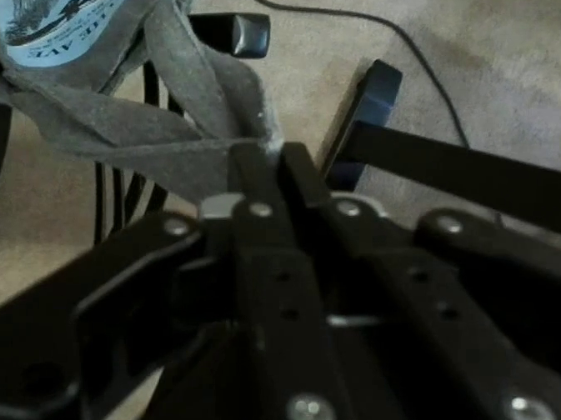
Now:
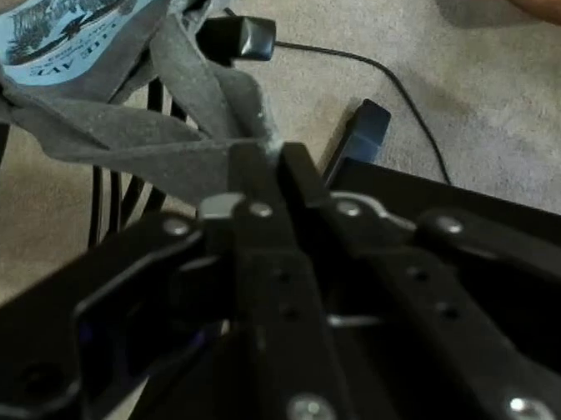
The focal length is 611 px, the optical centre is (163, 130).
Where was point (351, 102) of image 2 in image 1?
[361, 63]
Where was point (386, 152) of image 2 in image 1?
[399, 112]
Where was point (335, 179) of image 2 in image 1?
[346, 145]
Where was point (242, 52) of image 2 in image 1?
[236, 52]
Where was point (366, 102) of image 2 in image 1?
[376, 63]
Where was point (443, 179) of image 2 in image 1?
[457, 136]
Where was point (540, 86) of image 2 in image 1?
[557, 34]
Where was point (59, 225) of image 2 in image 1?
[72, 205]
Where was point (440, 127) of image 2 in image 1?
[454, 82]
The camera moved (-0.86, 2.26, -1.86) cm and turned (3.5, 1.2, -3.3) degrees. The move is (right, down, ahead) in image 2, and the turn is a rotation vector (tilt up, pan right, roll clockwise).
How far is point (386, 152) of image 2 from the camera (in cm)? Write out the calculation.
Match in image 1: (399, 112)
Lens distortion: small
Corrected for the turn = (399, 112) rotated by (-3.5, -1.2, 3.3) degrees = (384, 162)
Disparity in y = 162 - 152 = 10 px
Pixels from centre = 162 - 130 = 32 px
Depth = (focal length × move down - pixels from centre × move ahead) / disparity = (611 × 2.26 - 32 × (-1.86)) / 10 = (1380.86 - (-59.52)) / 10 = 1440.38 / 10 = 144.0 cm
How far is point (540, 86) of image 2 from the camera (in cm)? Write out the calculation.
Match in image 1: (557, 34)
Lens distortion: small
Corrected for the turn = (557, 34) rotated by (-3.5, -1.2, 3.3) degrees = (540, 95)
Disparity in y = 95 - 86 = 9 px, too small to triangulate
Estimated depth ≈ 155.3 cm
